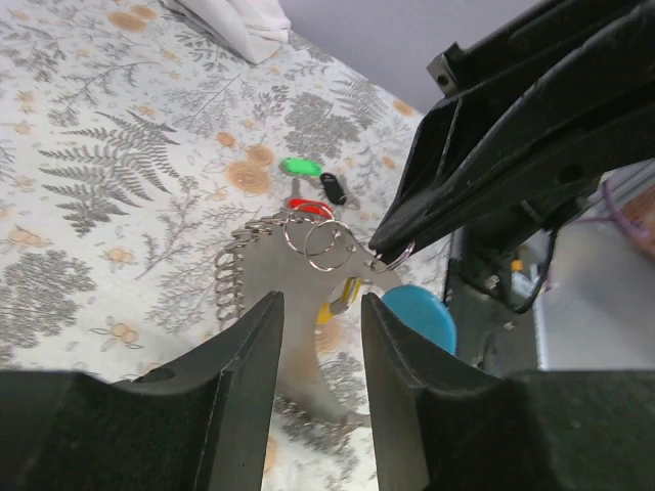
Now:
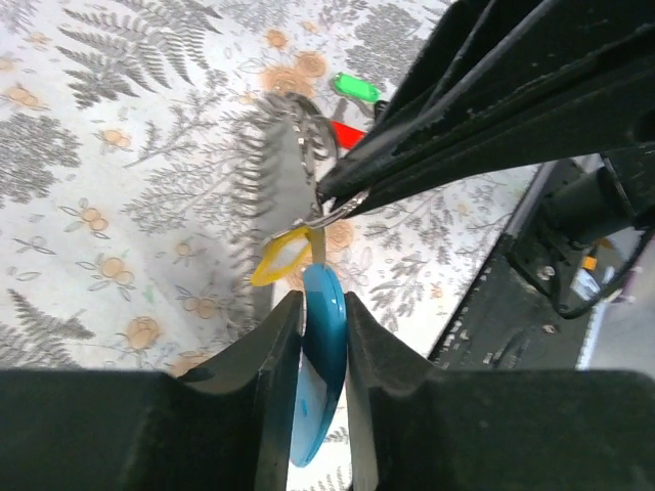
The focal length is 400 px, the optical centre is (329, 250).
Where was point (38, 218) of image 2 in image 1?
[73, 345]
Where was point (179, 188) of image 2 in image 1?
[189, 286]
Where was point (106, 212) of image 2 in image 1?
[133, 323]
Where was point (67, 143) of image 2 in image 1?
[78, 270]
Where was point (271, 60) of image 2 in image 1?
[228, 158]
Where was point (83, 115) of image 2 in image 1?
[85, 241]
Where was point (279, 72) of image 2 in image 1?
[238, 166]
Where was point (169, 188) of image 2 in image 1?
[180, 289]
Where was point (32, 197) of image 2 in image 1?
[62, 328]
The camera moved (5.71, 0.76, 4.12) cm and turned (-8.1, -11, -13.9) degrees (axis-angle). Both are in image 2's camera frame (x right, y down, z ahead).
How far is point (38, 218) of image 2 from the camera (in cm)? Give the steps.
In image 1: (73, 345)
Lens distortion: small
Corrected for the turn = (73, 345) rotated by (8.1, 11, 13.9) degrees = (166, 233)
Shift in x = 166 - 38 = 128 px
Pixels from centre = 166 - 329 = -163 px
Depth = (focal length * move right - pixels from centre * move ahead) / shift = (400 * 5.71 - (-163) * 4.12) / 128 = (2284 - (-671.56)) / 128 = 2955.56 / 128 = 23.1 cm
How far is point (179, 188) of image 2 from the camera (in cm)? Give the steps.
In image 1: (189, 286)
Lens distortion: small
Corrected for the turn = (189, 286) rotated by (8.1, 11, 13.9) degrees = (272, 205)
Shift in x = 272 - 179 = 93 px
Pixels from centre = 272 - 329 = -57 px
Depth = (focal length * move right - pixels from centre * move ahead) / shift = (400 * 5.71 - (-57) * 4.12) / 93 = (2284 - (-234.84)) / 93 = 2518.84 / 93 = 27.1 cm
